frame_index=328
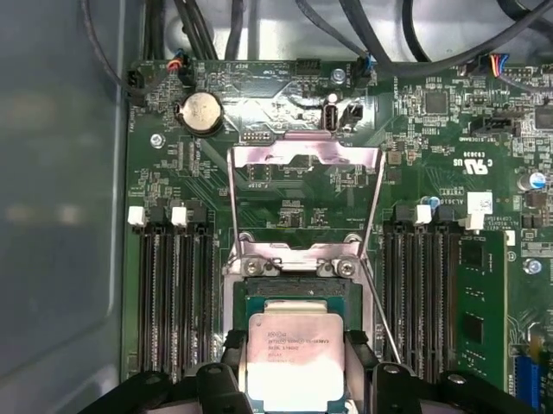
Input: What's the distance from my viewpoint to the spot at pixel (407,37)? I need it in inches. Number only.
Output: 7
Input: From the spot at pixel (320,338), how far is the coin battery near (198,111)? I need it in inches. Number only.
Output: 5
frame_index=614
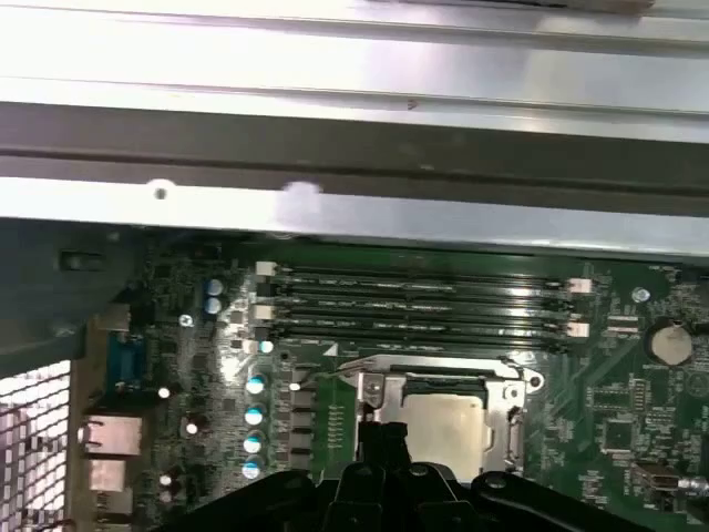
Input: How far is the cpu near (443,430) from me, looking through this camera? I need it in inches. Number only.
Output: 8
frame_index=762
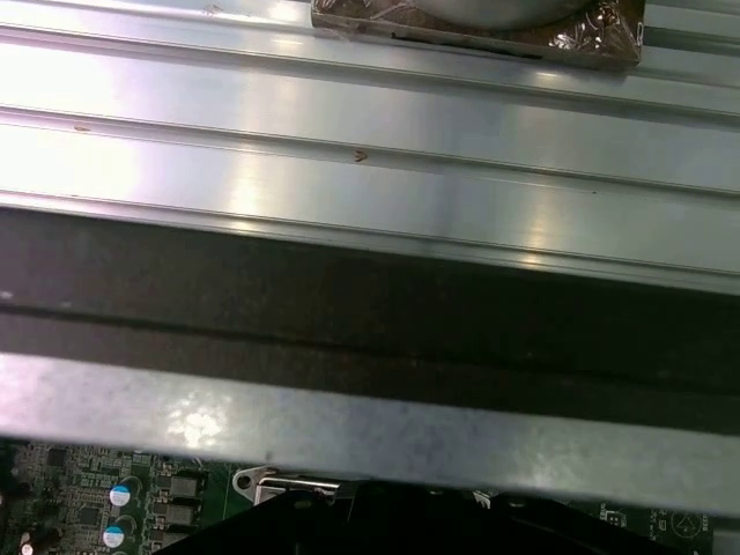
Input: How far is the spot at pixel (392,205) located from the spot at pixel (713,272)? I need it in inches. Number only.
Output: 6
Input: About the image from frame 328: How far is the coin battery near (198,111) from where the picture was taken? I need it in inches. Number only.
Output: 7
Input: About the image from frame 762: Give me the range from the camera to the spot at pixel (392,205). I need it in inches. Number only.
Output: 9
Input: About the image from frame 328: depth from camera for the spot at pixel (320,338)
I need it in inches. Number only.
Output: 6
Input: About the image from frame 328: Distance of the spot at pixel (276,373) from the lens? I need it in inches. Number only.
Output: 6
